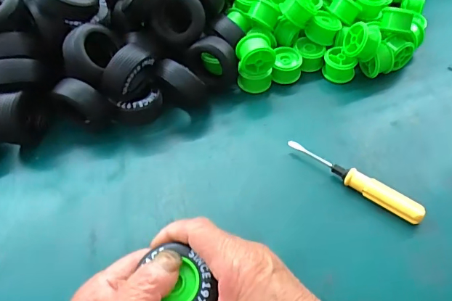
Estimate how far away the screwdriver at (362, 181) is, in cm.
34.1
